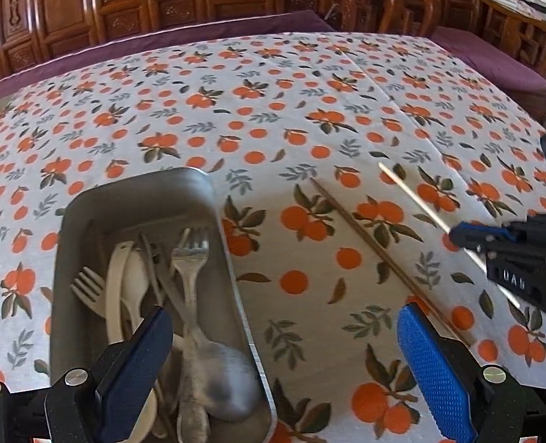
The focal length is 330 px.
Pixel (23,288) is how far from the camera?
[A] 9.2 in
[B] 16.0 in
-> A
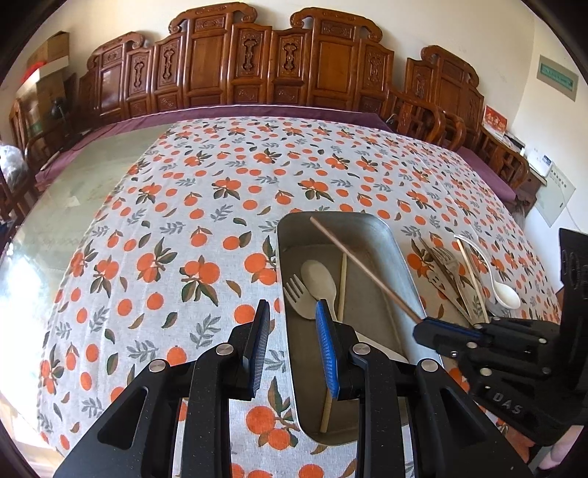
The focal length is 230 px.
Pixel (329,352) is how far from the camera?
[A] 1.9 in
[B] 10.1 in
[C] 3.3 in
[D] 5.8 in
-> C
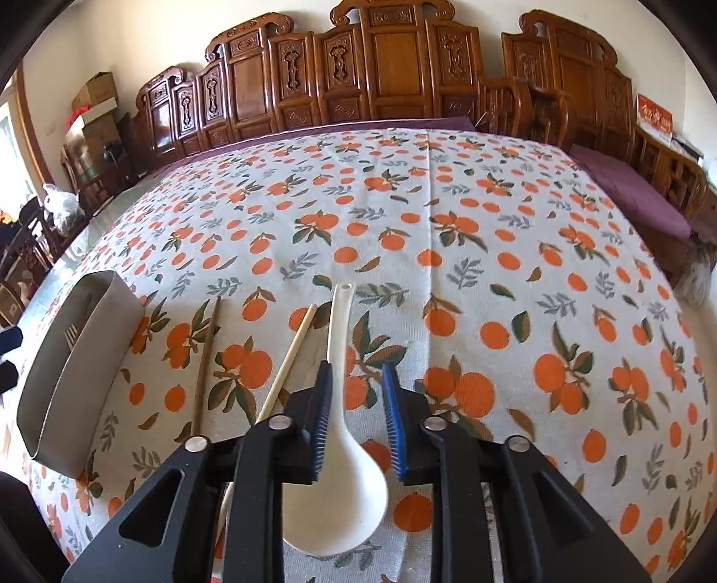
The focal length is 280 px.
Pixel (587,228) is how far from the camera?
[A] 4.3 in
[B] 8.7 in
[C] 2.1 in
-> B
